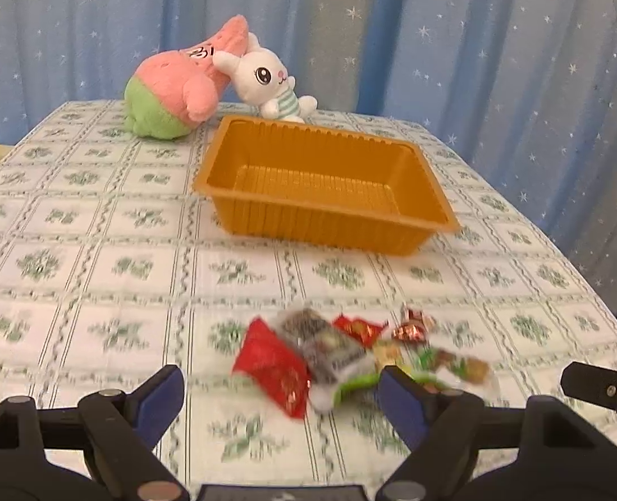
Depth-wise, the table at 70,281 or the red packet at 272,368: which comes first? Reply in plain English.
In the comparison between the table at 70,281 and the red packet at 272,368, the closer to the camera is the red packet.
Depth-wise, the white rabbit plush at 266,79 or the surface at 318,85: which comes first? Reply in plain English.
In the comparison between the white rabbit plush at 266,79 and the surface at 318,85, the closer to the camera is the white rabbit plush at 266,79.
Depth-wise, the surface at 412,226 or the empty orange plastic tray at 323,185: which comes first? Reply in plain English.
In the comparison between the surface at 412,226 and the empty orange plastic tray at 323,185, the closer to the camera is the surface at 412,226.
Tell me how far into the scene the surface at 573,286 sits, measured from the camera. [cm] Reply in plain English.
Seen from the camera, the surface at 573,286 lies at a depth of 47.8 cm.
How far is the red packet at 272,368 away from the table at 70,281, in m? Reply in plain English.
The distance separating the red packet at 272,368 and the table at 70,281 is roughly 0.213 m.
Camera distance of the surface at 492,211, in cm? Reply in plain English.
The surface at 492,211 has a depth from the camera of 60.3 cm.
